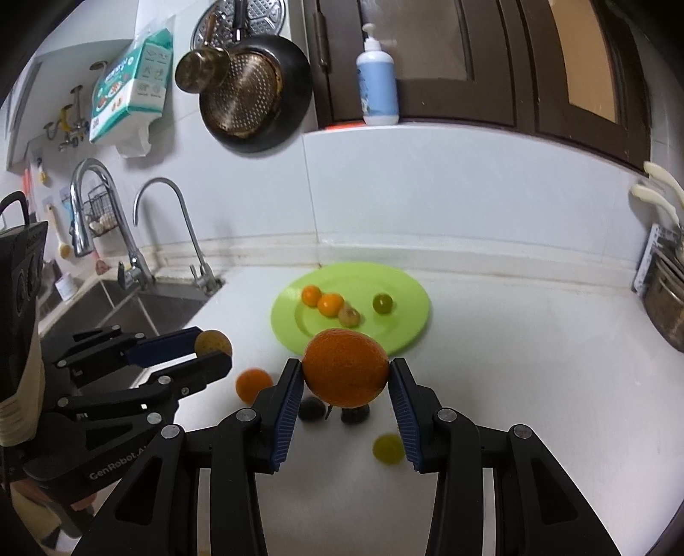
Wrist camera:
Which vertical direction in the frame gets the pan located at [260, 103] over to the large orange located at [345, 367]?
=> down
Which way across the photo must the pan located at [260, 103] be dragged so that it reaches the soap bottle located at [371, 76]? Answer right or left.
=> right
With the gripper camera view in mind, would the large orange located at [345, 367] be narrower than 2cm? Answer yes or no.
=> no
